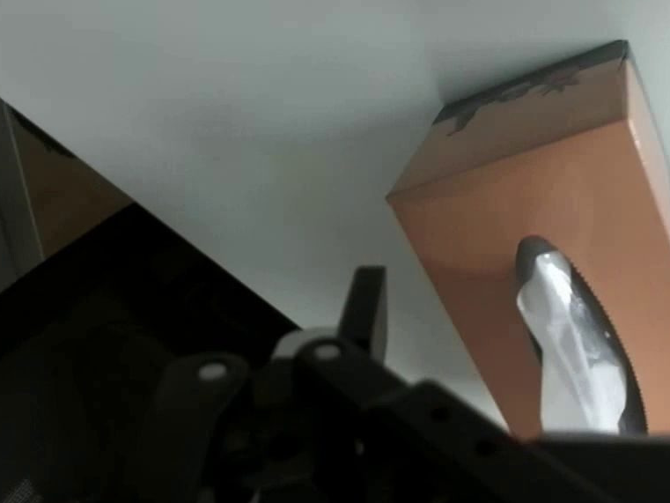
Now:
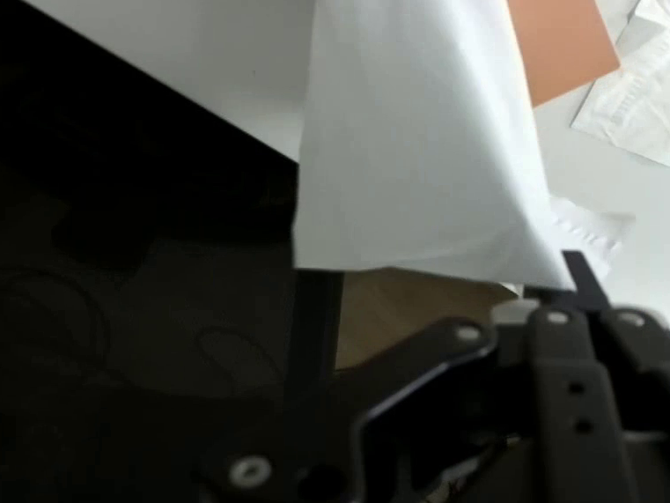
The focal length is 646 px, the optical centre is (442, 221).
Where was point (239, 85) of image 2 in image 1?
hidden
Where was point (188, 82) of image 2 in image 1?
hidden
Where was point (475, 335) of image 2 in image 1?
on the gripper
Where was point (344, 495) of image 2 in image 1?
on the gripper
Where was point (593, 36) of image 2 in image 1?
out of view
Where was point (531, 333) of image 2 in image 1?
on the gripper
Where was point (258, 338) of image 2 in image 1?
out of view
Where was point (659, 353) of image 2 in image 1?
on the gripper
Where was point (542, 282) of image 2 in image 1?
on the gripper
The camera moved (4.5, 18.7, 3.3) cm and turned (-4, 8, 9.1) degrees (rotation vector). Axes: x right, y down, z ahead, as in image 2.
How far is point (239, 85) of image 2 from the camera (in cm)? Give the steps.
In image 1: hidden, so can't triangulate
Depth by eye ≈ 48.7 cm
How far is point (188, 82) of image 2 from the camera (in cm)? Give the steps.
In image 1: hidden, so can't triangulate
Depth by eye ≈ 48.8 cm
